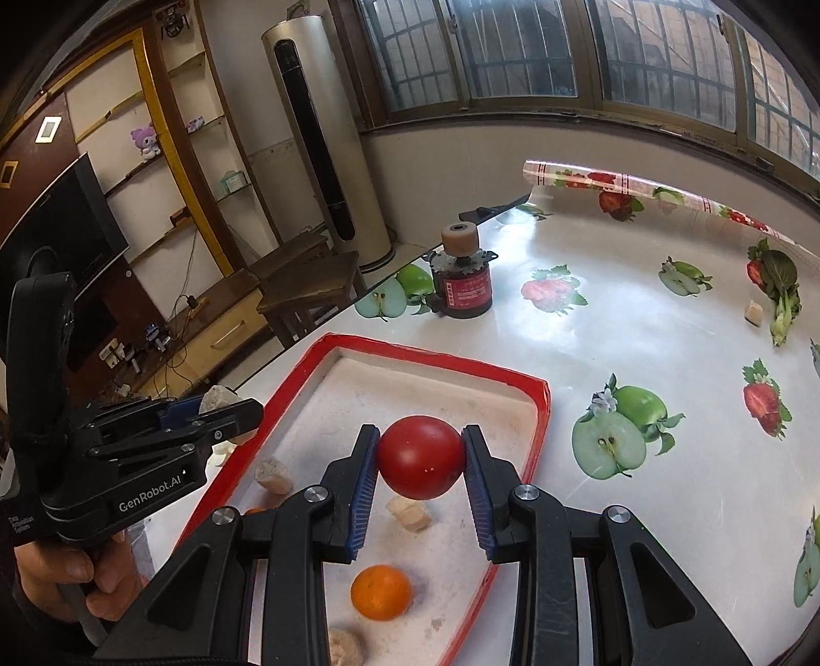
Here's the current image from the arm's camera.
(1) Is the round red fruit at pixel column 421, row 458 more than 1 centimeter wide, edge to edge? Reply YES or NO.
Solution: YES
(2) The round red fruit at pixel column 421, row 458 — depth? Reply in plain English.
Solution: Measured from the camera, the round red fruit at pixel column 421, row 458 is 10.2 centimeters away.
